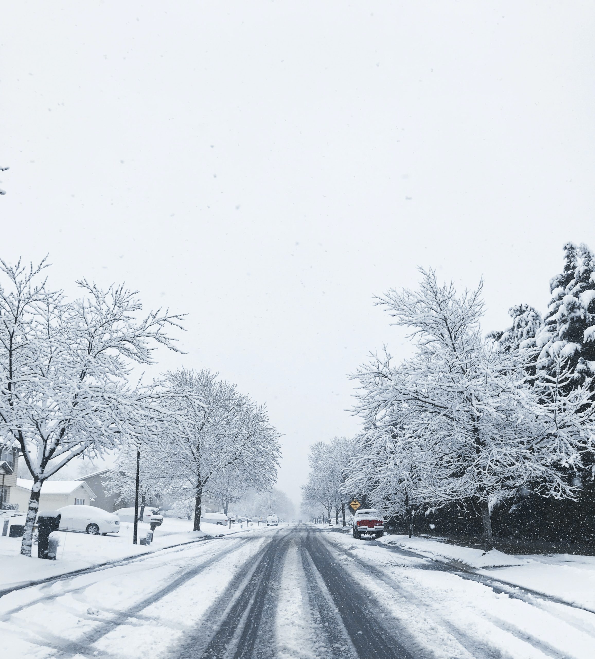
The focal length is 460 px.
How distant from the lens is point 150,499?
160 ft

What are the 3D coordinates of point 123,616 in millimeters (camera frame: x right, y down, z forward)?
(-2626, 4317, 6930)

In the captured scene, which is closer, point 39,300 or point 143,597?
point 143,597

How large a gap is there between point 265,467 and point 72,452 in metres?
21.4

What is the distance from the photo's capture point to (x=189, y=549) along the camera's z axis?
19.3 metres

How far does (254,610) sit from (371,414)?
779 cm

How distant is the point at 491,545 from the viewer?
13883 mm

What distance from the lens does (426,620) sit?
679 centimetres

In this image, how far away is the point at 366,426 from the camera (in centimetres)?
1585

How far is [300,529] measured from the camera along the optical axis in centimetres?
4438

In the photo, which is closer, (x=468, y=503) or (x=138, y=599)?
(x=138, y=599)

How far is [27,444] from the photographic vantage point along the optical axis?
541 inches

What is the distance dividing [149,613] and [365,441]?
8.70 metres

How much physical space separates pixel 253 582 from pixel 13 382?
8160 mm

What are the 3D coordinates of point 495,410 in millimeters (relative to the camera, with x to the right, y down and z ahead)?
(5447, 2232, 12656)

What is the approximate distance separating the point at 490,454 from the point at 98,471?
58.1 m

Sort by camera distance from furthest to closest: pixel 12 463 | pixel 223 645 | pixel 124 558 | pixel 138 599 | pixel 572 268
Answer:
pixel 12 463 → pixel 572 268 → pixel 124 558 → pixel 138 599 → pixel 223 645

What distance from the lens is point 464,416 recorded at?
13.2 metres

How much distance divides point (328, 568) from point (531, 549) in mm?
7865

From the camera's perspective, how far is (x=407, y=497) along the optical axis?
26.1m

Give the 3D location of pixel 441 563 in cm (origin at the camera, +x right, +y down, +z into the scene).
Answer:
(431, 701, 1380)

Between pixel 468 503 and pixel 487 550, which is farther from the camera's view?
pixel 468 503

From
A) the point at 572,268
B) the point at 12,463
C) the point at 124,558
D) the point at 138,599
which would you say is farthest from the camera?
the point at 12,463
